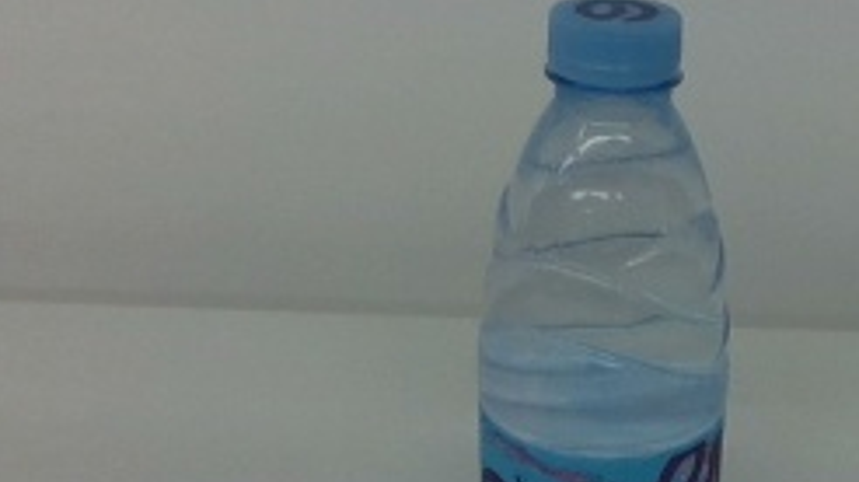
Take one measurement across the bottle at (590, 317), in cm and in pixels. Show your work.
Actual size: about 6.2 cm
Edge pixels: (483, 317), (724, 317)
Size in the image = 724 - 483 = 241 px
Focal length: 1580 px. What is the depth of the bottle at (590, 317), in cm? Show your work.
Distance from the camera = focal length * actual size / size in the image = 1580 * 6.2 / 241 = 40.6 cm
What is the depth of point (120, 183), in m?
0.64
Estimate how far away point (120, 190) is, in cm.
64.3
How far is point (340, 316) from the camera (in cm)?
61.6
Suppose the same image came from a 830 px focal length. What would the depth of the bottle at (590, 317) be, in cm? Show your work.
Distance from the camera = focal length * actual size / size in the image = 830 * 6.2 / 241 = 21.4 cm
